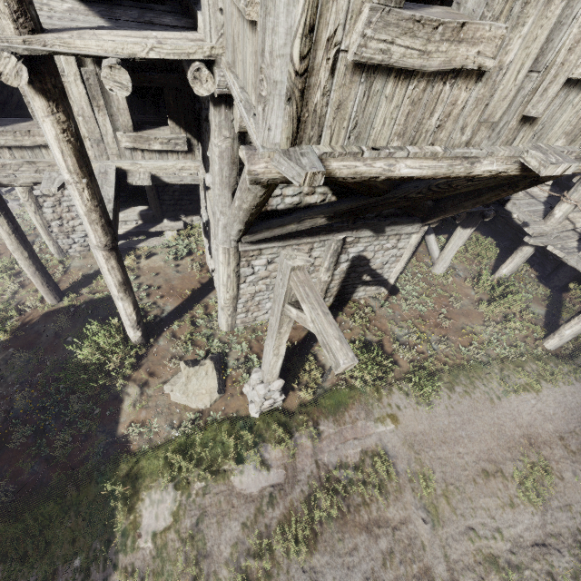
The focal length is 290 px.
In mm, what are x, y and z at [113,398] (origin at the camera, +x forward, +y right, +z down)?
(6988, -4248, 2588)

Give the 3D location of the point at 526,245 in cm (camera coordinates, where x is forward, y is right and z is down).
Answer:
(888, 722, -137)

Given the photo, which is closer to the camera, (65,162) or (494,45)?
(494,45)

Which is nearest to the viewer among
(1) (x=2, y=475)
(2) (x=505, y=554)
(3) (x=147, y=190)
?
(2) (x=505, y=554)

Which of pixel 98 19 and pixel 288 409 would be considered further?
pixel 288 409

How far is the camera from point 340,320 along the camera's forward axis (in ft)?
28.2

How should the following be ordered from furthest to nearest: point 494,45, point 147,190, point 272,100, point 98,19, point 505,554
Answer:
point 147,190
point 505,554
point 98,19
point 494,45
point 272,100

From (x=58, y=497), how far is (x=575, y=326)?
13042 millimetres

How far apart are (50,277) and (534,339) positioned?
563 inches

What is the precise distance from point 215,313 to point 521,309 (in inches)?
385

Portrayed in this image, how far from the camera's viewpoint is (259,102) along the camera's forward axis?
2309mm

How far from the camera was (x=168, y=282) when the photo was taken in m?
9.36

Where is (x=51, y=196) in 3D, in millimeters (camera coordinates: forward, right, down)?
(8734, -7192, -2825)

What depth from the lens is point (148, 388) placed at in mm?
7129

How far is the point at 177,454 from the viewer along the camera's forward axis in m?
6.16

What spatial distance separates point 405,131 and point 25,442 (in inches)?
370

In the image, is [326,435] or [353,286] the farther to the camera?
[353,286]

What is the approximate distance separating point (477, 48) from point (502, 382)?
7.88 m

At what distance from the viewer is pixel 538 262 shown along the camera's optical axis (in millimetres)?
10633

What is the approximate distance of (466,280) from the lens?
9.81 metres

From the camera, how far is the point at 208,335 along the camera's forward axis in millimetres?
8070

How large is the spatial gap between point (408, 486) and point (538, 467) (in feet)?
10.1

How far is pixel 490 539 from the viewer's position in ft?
18.2
